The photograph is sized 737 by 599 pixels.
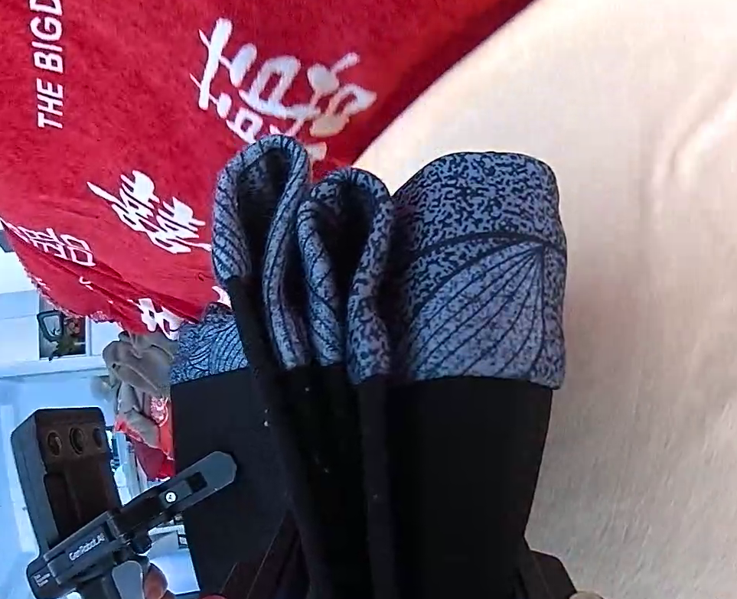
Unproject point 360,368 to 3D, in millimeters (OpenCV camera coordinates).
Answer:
(-1, 11, 79)

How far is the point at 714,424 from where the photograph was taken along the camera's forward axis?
0.399 ft

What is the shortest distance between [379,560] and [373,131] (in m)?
0.334

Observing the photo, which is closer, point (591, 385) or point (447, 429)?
point (447, 429)

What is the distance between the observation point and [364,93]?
1.015 ft

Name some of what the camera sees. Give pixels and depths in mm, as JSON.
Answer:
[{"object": "folded layers", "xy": [408, 504], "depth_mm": 77}]

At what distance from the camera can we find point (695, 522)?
119mm

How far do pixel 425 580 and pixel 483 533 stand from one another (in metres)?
0.014

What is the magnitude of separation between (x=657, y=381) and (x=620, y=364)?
19 millimetres

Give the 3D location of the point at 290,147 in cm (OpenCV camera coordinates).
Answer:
(-1.6, -3.2, 9.4)

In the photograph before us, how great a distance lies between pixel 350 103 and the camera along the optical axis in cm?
32.2

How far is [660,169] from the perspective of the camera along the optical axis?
155 millimetres

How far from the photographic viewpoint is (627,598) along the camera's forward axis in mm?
134

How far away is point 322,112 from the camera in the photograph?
1.085ft

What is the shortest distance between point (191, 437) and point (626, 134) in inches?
10.50

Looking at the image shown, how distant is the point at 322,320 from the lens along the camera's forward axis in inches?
3.28

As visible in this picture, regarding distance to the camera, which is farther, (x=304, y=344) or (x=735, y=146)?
(x=735, y=146)

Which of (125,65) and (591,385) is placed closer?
(591,385)
